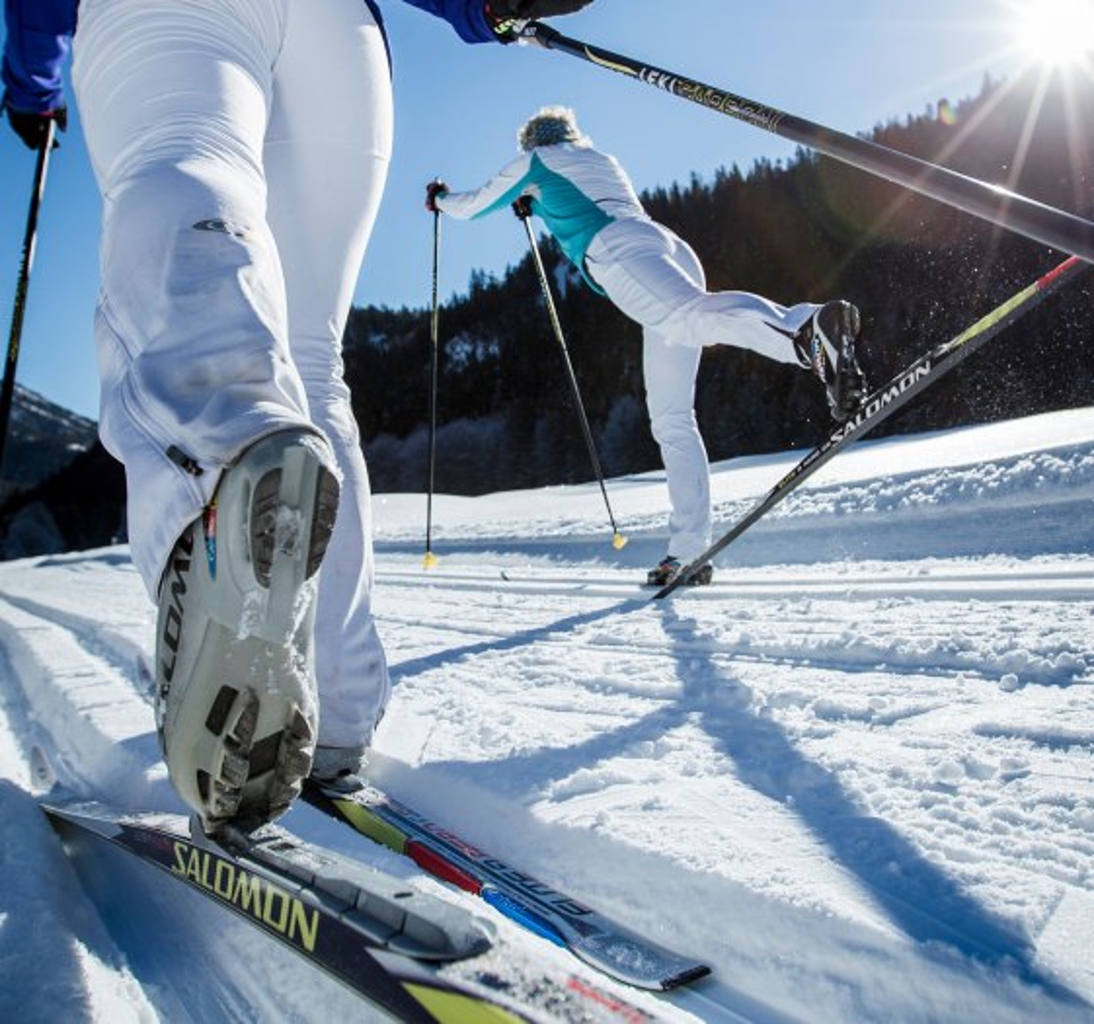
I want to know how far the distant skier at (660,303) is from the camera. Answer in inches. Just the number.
132.9

